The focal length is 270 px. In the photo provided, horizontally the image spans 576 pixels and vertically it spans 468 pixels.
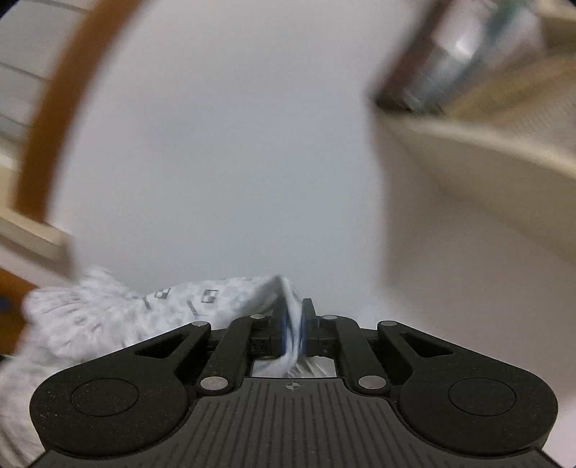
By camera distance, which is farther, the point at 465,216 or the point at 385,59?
the point at 465,216

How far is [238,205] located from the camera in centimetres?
37.9

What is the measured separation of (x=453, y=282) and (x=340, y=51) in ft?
1.431

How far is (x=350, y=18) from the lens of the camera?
1.000 feet

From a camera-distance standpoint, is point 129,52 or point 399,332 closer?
point 399,332

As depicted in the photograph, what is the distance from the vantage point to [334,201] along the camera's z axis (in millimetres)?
433

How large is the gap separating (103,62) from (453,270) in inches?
25.06

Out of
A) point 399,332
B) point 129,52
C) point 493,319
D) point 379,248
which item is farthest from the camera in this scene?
point 379,248

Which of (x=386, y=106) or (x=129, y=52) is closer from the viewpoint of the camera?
(x=129, y=52)

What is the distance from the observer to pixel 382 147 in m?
0.417

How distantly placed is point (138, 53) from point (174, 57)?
5.1cm

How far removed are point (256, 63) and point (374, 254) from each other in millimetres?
399

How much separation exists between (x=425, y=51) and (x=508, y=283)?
39.9cm

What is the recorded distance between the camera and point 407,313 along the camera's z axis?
1.583ft

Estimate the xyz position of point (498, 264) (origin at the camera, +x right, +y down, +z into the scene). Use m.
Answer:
(0.349, 0.037, 0.364)

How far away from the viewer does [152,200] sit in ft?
1.067

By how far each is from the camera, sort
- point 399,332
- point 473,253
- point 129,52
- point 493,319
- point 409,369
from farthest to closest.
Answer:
point 473,253, point 493,319, point 129,52, point 399,332, point 409,369

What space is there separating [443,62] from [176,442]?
1.582ft

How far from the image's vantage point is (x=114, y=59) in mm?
216

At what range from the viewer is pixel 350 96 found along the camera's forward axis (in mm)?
364

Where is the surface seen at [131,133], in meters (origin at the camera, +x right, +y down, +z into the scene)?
(-0.211, -0.141, 0.277)

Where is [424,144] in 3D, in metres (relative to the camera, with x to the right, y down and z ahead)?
(0.200, -0.152, 0.359)

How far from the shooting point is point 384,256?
1.724 ft
